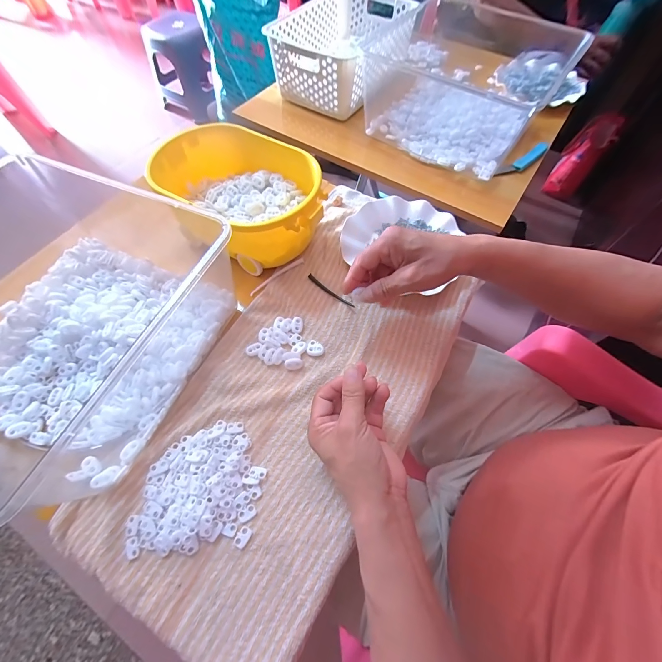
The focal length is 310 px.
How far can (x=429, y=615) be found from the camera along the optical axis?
0.770 feet

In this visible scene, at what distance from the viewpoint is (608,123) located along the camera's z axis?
120.3 centimetres

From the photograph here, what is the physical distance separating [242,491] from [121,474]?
0.408 feet

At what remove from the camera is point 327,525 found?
1.029 ft

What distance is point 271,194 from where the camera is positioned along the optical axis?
18.46 inches

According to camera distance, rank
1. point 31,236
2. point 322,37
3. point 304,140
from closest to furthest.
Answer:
point 304,140 < point 322,37 < point 31,236

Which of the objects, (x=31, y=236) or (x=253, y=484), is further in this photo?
(x=31, y=236)

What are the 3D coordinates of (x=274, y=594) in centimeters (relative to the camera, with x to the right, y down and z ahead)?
(-5.3, 24.6, 28.6)

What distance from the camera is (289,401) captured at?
373mm

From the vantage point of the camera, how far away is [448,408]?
45.0 centimetres

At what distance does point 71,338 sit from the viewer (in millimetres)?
383

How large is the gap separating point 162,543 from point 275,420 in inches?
6.17

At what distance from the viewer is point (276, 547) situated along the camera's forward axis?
305mm

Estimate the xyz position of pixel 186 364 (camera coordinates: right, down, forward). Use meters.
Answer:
(-0.169, 0.040, 0.365)

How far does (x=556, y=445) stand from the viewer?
308mm

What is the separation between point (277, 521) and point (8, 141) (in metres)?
2.28

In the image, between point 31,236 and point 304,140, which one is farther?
point 31,236

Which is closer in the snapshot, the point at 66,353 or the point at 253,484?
the point at 253,484

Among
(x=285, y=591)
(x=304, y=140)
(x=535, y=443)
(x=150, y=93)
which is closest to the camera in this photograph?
(x=285, y=591)

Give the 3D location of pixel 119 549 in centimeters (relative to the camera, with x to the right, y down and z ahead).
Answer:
(-20.7, 21.5, 30.3)

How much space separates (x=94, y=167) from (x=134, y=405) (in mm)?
1677

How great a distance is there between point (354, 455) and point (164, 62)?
1886 mm

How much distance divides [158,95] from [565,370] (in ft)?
7.04
